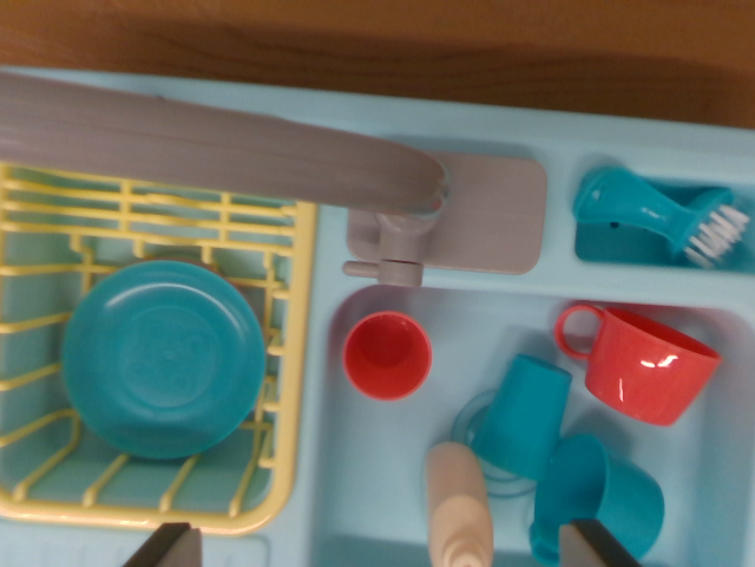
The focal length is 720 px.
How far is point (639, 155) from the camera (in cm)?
31.9
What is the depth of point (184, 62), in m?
0.406
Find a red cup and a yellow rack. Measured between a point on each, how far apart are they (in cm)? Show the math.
Red cup: at (649, 369), depth ≈ 33.8 cm
Yellow rack: at (257, 241), depth ≈ 35.3 cm
Offset across the image ≈ 19.5 cm
Depth offset = 35.3 - 33.8 = 1.5 cm
Distance = √(offset across the image² + depth offset²) = √(19.5² + 1.5²) = 19.6 cm
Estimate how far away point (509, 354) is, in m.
0.383
